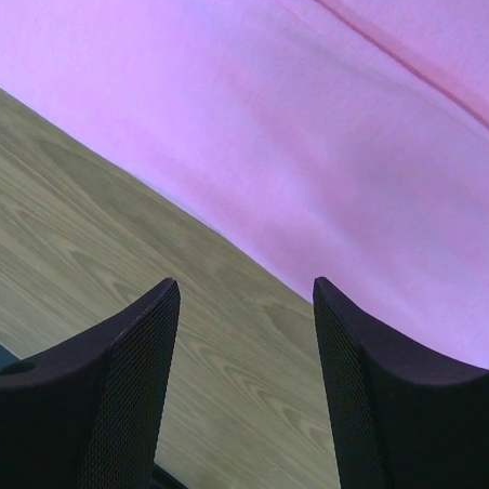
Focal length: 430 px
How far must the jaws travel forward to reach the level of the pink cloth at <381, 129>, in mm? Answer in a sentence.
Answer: In the gripper's forward direction, the gap from the tips to the pink cloth at <381, 129> measures 53 mm.
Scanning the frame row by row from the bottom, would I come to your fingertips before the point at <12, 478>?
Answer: No.
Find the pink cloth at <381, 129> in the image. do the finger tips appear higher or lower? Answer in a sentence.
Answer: The finger tips are lower in the image.
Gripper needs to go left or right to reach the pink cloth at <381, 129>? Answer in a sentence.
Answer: To reach the pink cloth at <381, 129>, the hand has to go right.
